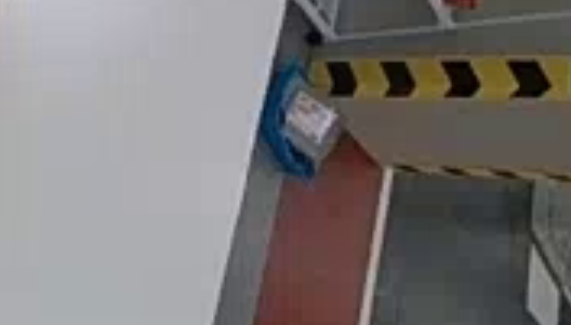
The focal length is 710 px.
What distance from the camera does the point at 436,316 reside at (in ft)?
12.91

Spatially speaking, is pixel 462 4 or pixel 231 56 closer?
pixel 231 56

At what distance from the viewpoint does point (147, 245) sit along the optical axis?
0.37 m

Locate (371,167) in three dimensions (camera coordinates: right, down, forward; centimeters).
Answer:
(34.6, 1.3, 297.1)

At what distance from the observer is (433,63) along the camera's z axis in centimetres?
215.0

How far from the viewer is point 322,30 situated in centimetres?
227.7

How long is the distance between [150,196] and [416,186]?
3.25 m

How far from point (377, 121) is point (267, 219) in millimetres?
599

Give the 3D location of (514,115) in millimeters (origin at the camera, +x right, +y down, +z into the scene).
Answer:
(693, -149, 2222)

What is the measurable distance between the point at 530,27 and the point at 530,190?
4785 mm

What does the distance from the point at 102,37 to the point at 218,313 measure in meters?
1.72

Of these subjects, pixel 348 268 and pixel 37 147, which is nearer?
pixel 37 147

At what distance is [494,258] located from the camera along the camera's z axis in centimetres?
521.4

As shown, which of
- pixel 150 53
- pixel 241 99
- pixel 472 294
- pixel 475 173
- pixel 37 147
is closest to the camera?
pixel 37 147

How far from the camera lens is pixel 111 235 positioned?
34.4cm

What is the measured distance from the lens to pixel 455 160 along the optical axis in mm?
2709

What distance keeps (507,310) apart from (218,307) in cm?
426.9

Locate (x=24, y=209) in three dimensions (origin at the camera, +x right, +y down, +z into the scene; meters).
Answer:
(-0.111, 0.020, 0.294)

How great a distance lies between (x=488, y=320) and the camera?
5112 millimetres

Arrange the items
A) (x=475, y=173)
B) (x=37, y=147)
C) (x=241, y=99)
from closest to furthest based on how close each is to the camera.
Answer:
(x=37, y=147) < (x=241, y=99) < (x=475, y=173)

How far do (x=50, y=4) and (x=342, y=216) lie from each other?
2444 millimetres

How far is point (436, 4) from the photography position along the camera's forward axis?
6.506 feet

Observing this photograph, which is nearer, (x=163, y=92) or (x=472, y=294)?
(x=163, y=92)
